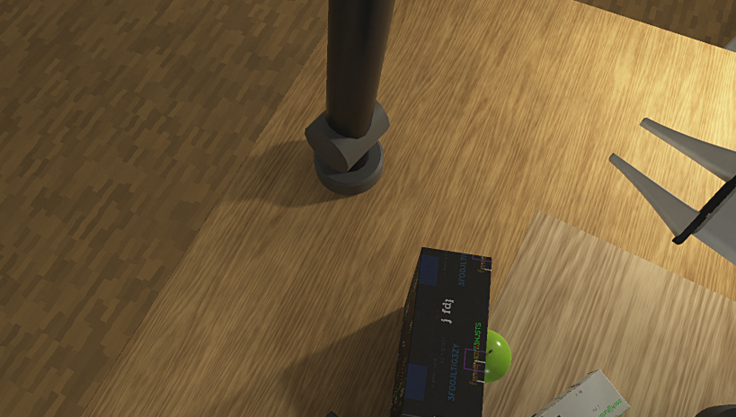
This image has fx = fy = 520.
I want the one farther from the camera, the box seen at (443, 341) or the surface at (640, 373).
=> surface at (640, 373)
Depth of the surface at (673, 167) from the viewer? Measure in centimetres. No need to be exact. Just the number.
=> 75
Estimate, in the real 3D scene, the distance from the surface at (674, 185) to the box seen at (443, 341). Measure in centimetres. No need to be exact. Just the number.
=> 50
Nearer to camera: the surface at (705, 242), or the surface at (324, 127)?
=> surface at (705, 242)
